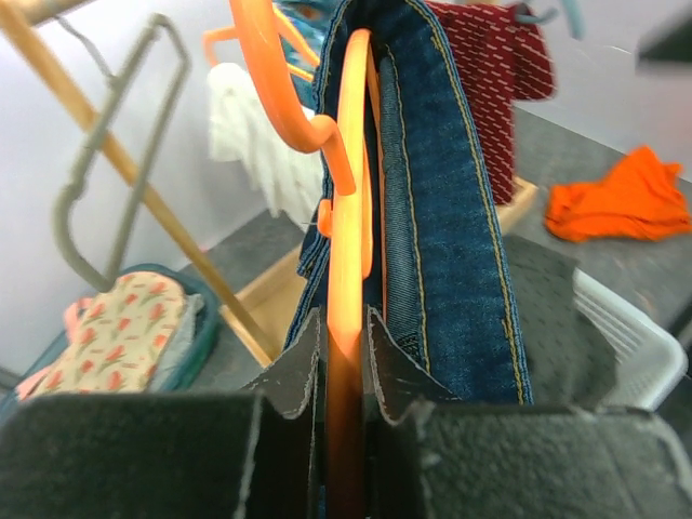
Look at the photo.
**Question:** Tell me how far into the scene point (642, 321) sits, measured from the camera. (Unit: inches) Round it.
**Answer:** 21 in.

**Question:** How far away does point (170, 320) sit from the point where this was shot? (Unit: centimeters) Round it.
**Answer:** 69 cm.

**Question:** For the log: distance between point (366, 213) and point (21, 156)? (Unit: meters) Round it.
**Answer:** 0.66 m.

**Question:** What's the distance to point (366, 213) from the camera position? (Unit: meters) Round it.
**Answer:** 0.16 m.

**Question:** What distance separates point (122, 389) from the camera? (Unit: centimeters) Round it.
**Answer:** 63 cm.

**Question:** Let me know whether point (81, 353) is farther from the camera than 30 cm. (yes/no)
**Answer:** Yes.

